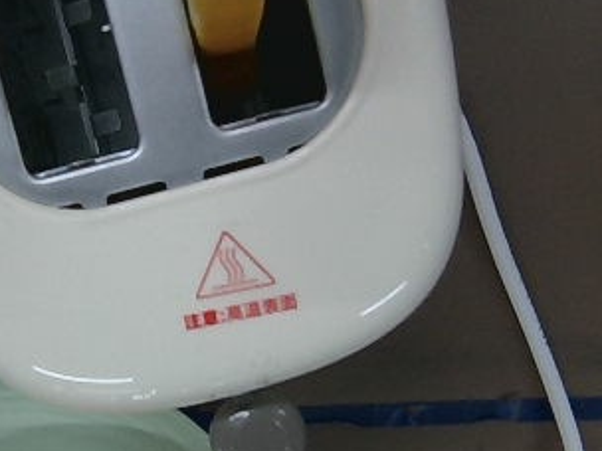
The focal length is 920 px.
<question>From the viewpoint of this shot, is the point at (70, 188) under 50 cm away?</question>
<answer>yes</answer>
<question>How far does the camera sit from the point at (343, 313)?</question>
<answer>20.4 cm</answer>
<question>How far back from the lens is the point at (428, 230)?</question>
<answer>20.7 cm</answer>
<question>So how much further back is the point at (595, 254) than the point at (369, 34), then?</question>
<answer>17.6 cm</answer>
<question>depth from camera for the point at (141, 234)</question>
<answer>19.6 cm</answer>
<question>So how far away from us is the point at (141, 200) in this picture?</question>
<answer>19.7 cm</answer>
